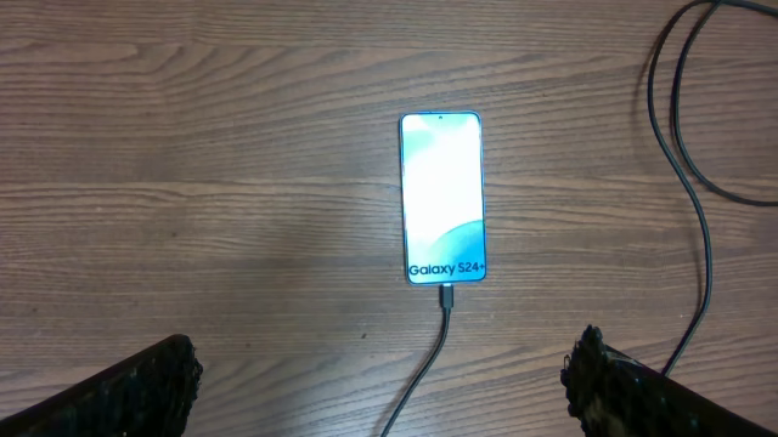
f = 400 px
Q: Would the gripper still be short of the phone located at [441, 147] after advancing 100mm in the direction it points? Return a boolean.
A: True
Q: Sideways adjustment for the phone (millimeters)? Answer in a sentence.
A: Lining my fingers up with the phone takes a sideways move of 47mm right.
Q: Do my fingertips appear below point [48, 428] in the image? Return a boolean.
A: False.
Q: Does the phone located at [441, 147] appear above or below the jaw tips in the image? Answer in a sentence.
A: In the image, the phone located at [441, 147] is above the jaw tips.
